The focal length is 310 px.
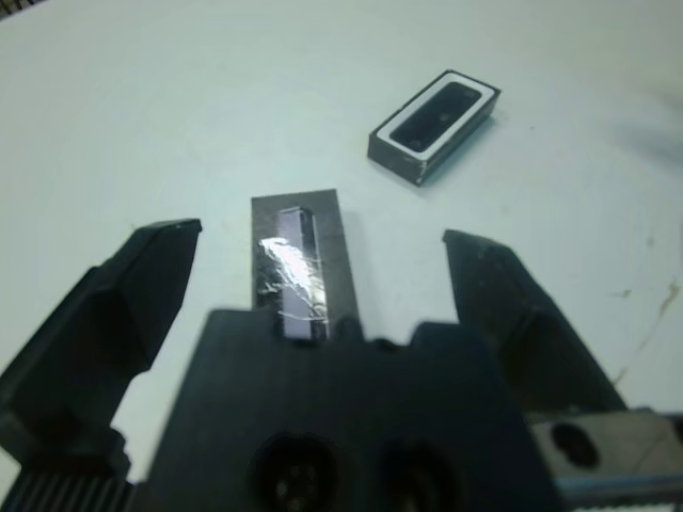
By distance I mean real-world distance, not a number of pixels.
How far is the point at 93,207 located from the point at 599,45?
0.51 m

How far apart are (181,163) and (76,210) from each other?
3.31 inches

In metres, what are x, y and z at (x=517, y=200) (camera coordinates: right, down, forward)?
(0.134, -0.041, 0.220)

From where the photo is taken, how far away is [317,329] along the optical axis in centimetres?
15.5

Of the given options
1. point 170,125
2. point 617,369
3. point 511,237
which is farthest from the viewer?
point 170,125

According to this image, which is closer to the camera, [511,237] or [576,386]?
[576,386]

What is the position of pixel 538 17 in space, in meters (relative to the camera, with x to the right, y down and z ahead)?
(0.242, -0.274, 0.349)

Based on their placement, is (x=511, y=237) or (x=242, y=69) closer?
(x=511, y=237)

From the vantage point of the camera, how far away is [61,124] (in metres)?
0.28

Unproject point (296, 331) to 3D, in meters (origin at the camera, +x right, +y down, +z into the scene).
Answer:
(-0.015, 0.036, 0.155)

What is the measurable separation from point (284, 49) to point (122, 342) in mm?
348

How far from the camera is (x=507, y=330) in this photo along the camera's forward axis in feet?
0.25

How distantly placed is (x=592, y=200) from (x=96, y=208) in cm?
35.8

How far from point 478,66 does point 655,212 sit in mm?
199

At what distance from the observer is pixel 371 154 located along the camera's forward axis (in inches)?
9.42

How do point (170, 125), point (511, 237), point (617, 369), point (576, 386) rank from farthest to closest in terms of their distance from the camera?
point (170, 125), point (511, 237), point (617, 369), point (576, 386)

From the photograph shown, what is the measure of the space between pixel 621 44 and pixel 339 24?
305 mm

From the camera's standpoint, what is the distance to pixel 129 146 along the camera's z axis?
0.27 meters

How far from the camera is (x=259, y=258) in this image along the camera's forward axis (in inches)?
6.93

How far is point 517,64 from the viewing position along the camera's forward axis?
302mm

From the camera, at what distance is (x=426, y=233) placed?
21.0cm

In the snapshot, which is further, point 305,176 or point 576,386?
point 305,176

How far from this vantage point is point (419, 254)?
20.3cm
